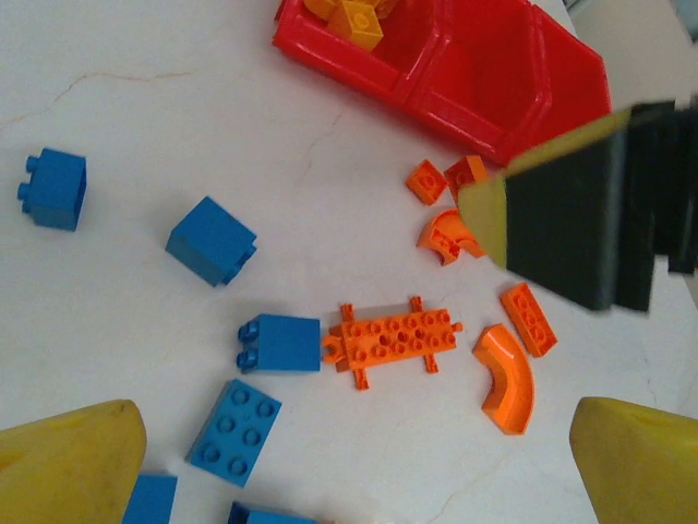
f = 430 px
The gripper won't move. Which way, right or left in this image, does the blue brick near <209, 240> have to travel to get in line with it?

right

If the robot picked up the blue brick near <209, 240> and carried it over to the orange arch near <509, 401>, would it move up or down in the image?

down

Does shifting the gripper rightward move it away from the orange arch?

no

